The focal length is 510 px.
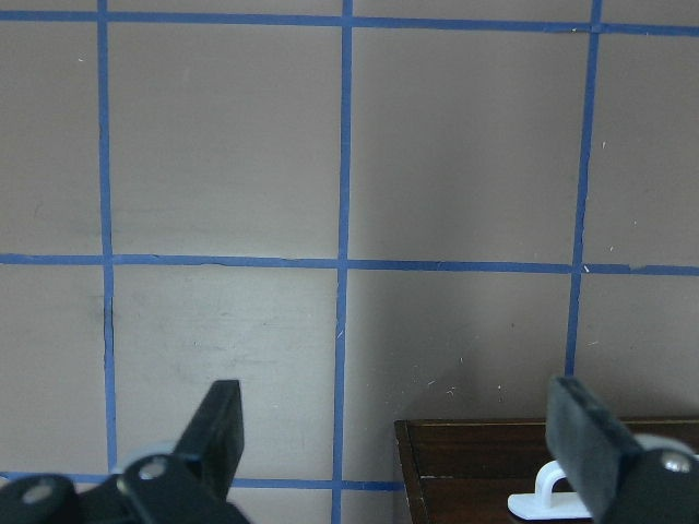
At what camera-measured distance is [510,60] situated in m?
0.504

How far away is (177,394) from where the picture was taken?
0.535 m

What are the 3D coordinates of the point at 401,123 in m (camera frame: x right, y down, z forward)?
(0.043, -0.137, 0.509)

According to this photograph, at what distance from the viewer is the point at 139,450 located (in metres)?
0.541

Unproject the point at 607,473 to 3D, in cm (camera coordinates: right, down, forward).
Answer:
(5.3, 4.5, 10.7)

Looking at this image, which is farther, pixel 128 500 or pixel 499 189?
pixel 499 189

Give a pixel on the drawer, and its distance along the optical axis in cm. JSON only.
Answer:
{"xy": [481, 457], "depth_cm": 45.6}

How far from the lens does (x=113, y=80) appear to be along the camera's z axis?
19.83 inches

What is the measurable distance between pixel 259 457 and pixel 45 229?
0.323 meters

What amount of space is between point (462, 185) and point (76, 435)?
48.0 cm

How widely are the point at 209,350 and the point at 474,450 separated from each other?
0.921 feet

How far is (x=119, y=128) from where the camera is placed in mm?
508

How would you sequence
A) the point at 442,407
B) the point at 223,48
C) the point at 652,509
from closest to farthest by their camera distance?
the point at 652,509
the point at 223,48
the point at 442,407

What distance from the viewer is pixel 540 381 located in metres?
0.535

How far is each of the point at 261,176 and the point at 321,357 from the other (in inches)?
7.71

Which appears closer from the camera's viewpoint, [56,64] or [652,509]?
[652,509]

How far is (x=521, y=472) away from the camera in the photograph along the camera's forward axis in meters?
0.429

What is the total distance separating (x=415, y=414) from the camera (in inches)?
21.15
